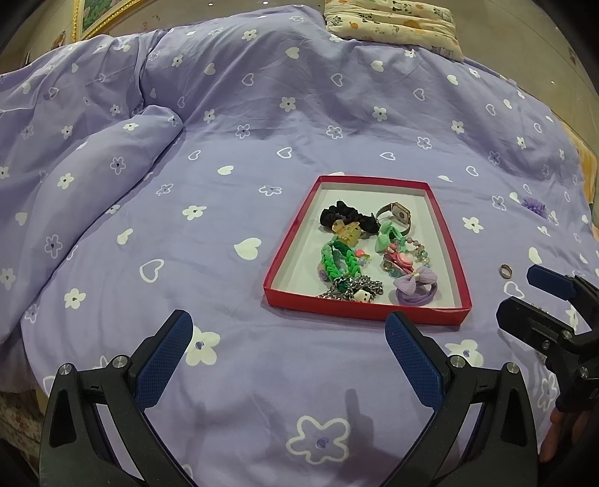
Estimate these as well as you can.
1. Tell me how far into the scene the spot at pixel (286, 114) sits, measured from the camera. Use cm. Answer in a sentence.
The distance between the lens and the spot at pixel (286, 114) is 52.2 centimeters.
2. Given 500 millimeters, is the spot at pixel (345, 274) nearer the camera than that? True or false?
True
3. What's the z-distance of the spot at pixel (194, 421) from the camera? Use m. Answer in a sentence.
The range from the camera to the spot at pixel (194, 421) is 0.138 meters.
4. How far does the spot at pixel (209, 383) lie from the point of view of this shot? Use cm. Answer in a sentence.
Seen from the camera, the spot at pixel (209, 383) lies at a depth of 16.5 centimeters.
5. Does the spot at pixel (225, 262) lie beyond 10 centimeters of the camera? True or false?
True
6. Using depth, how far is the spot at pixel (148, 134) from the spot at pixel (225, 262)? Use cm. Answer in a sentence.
The 3D distance between the spot at pixel (148, 134) and the spot at pixel (225, 262) comes to 48.7 centimeters.
